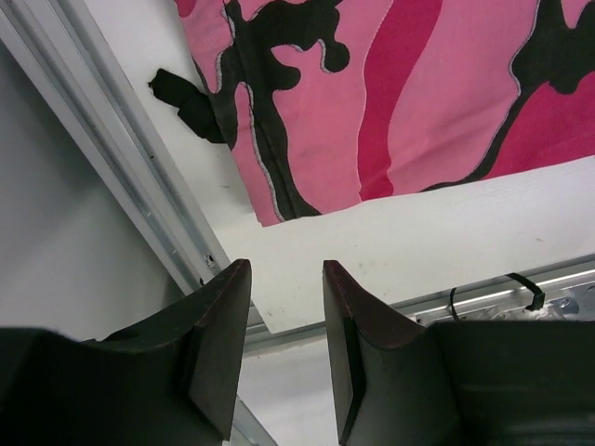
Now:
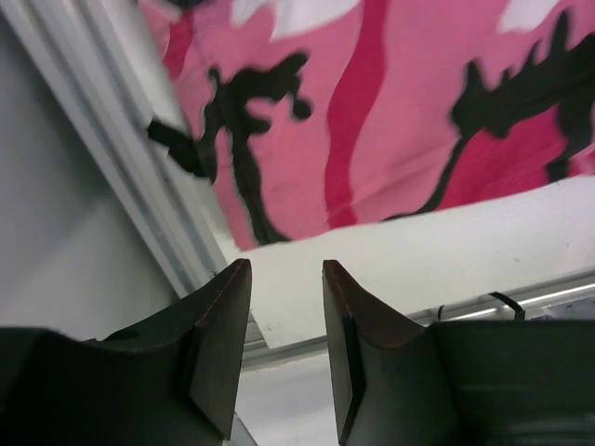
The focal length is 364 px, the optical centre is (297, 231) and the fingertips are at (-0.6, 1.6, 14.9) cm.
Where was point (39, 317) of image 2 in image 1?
[34, 315]
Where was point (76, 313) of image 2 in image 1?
[70, 311]
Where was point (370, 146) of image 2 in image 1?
[413, 103]
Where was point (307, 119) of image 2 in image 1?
[342, 70]
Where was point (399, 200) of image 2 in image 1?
[443, 167]
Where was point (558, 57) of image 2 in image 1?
out of view
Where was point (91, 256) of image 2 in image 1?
[83, 249]
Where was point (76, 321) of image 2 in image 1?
[72, 319]
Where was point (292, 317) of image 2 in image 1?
[295, 302]
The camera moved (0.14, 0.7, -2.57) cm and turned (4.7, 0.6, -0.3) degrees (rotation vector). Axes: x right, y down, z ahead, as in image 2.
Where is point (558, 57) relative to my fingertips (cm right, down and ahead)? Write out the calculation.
Same point in image 1: out of view, so can't triangulate
Depth by eye ≈ 21.8 cm
Right of the camera ≈ 16.0 cm
Down from the camera ≈ -10.7 cm
From the fingertips = (right, down, depth) - fingertips = (16.0, -10.7, 21.8) - (-0.6, 1.6, 14.9) = (16.6, -12.3, 6.9) cm
Between the fingers? no
